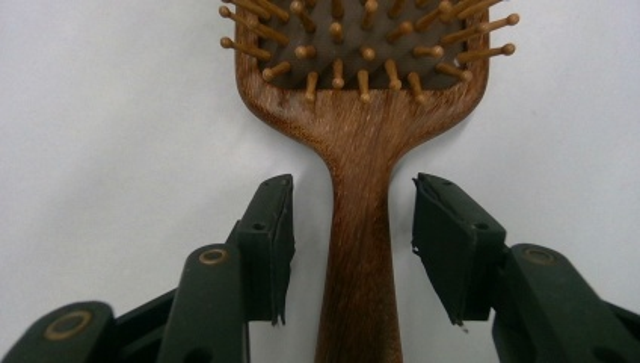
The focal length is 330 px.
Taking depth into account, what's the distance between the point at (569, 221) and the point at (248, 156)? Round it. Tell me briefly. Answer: Around 11 cm, point to point.
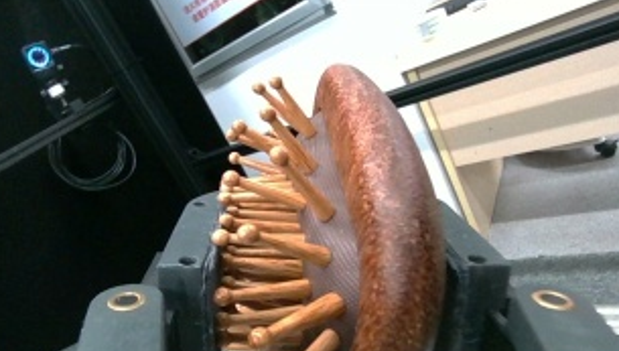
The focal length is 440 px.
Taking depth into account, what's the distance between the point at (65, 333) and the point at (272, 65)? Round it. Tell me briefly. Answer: Around 105 cm, point to point.
